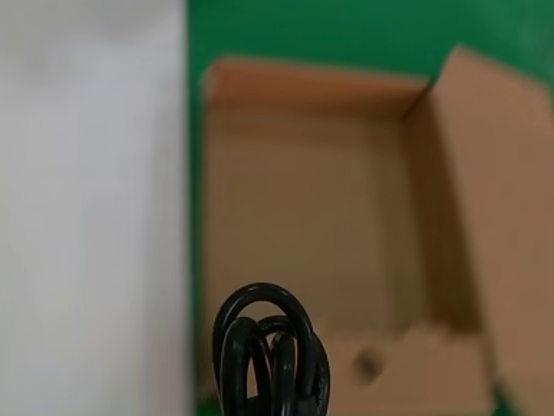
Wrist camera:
From where this photo was taken, how far away is point (457, 224)? (in centimeters) Format: JSON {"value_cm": 42.7}
Calculate the distance from point (404, 190) to point (181, 274). (in centimeters) Format: JSON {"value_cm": 20.6}
Camera-to-point (425, 410) range? (in centimeters) Format: JSON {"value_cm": 34.4}
